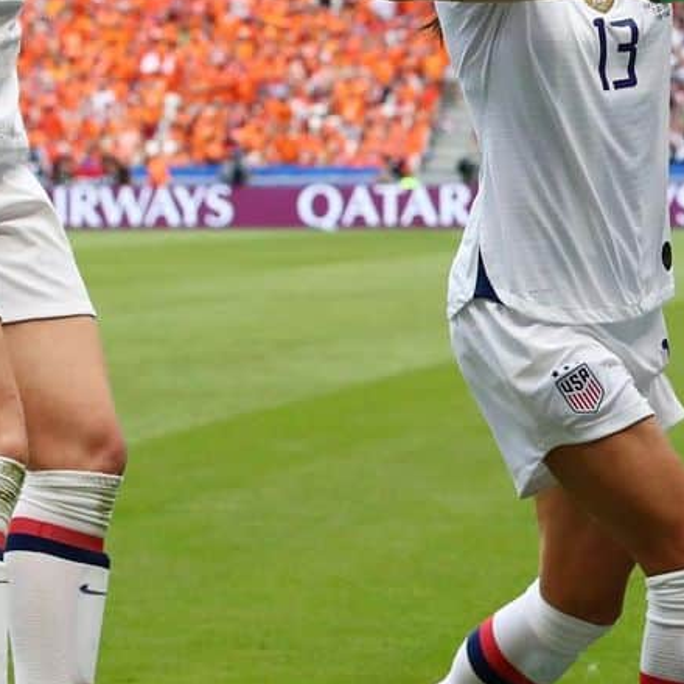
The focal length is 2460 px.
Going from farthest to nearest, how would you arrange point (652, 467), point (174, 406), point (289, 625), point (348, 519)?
point (174, 406), point (348, 519), point (289, 625), point (652, 467)

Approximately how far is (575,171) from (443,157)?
117ft

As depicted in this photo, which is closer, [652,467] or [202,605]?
[652,467]

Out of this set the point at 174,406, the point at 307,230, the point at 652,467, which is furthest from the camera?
the point at 307,230

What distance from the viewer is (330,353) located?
18.1 metres

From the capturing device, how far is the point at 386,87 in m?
42.2

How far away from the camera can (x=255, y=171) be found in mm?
41357

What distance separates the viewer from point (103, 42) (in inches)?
1727

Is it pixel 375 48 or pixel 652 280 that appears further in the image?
pixel 375 48

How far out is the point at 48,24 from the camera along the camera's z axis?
44227 millimetres

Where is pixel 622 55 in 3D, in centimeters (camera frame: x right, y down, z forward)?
(61, -62, 530)

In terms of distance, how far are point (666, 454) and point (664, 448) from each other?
3cm

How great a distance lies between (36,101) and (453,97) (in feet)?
24.0

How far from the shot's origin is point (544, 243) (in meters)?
5.25

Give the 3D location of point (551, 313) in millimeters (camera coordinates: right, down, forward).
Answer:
(444, -61, 5213)

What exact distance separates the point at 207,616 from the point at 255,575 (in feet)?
2.56

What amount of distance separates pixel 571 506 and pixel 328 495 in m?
5.91

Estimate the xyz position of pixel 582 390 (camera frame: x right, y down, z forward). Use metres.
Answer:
(0.49, 0.10, 5.06)

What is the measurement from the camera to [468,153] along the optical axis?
4093 centimetres

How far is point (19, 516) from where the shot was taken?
4.96m

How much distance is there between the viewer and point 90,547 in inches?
196

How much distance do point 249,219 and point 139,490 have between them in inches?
1127

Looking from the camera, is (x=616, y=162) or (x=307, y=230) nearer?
(x=616, y=162)
